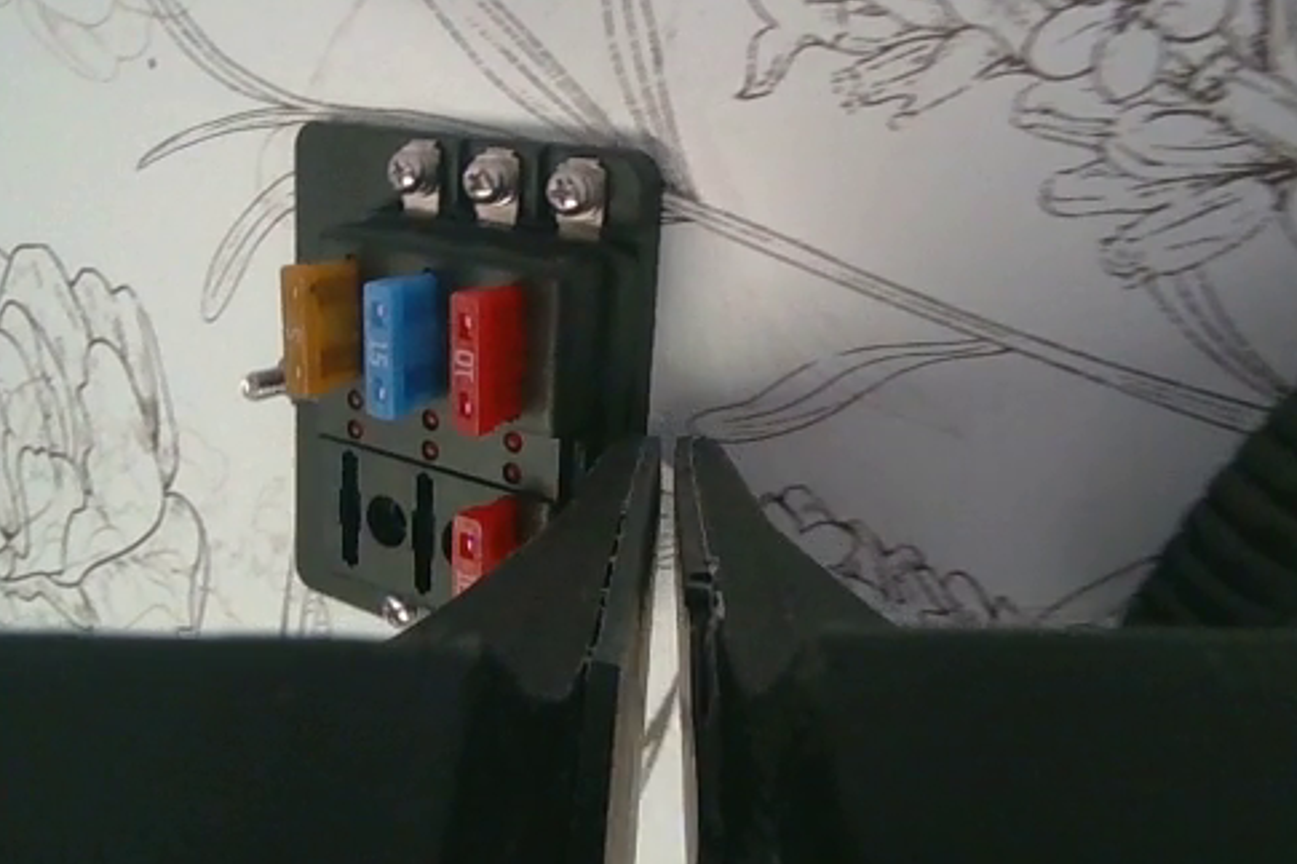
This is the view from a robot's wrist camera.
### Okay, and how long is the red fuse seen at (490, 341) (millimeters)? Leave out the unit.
19

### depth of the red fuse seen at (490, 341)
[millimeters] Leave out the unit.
140

